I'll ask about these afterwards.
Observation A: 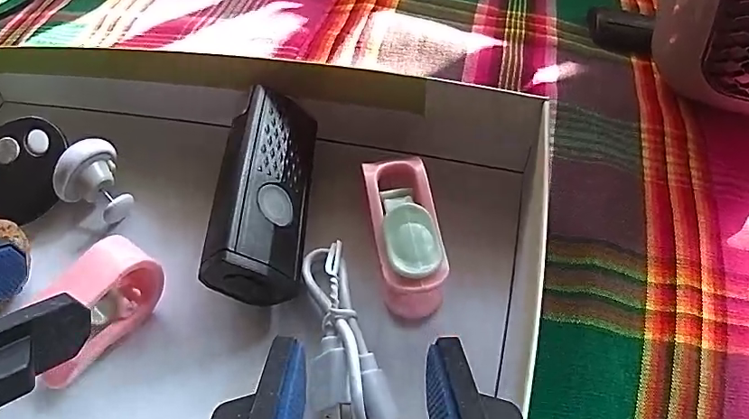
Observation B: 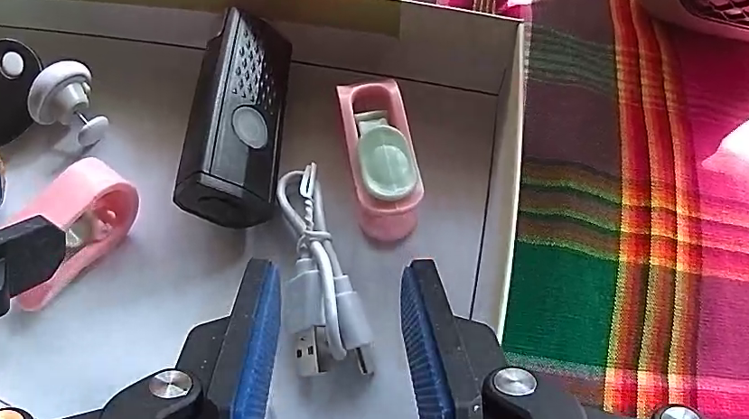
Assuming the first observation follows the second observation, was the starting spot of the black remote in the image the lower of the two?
no
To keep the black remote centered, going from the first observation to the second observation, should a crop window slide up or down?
up
